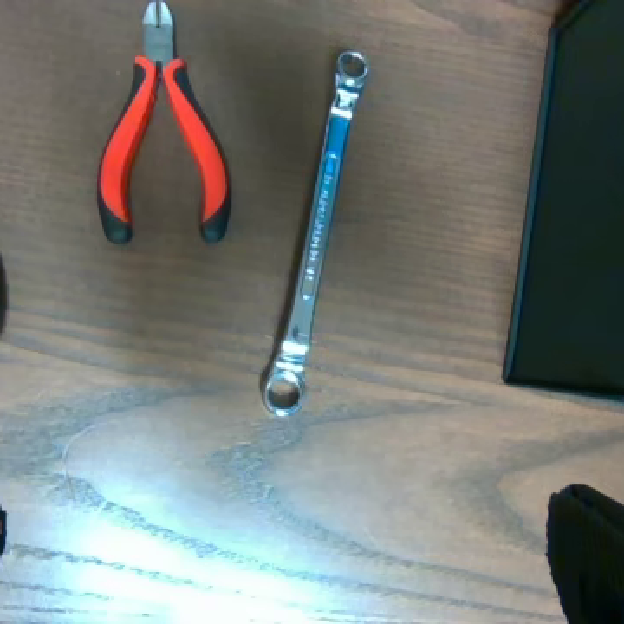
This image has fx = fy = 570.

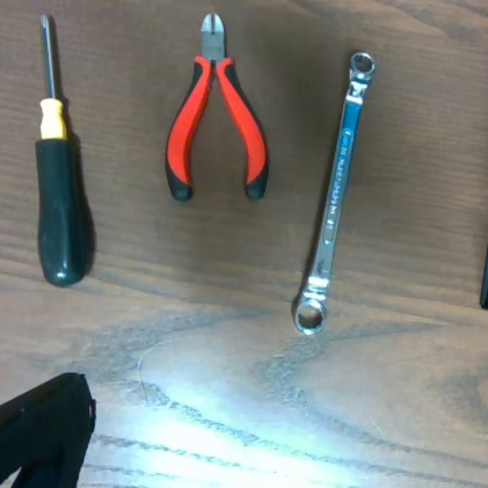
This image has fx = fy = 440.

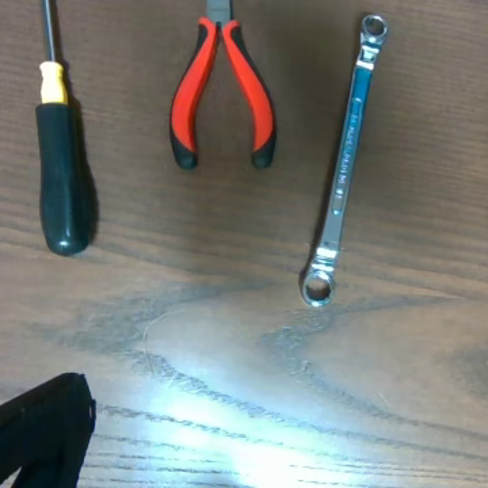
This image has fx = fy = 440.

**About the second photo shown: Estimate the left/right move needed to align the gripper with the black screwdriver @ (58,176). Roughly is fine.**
13 centimetres to the left

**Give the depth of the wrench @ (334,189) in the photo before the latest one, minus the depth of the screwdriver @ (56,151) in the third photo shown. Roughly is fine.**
4 centimetres

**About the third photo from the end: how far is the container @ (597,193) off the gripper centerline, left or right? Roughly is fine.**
13 centimetres to the right

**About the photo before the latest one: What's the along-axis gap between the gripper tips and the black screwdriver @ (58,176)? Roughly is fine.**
14 centimetres

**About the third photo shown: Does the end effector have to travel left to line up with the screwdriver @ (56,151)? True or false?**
true

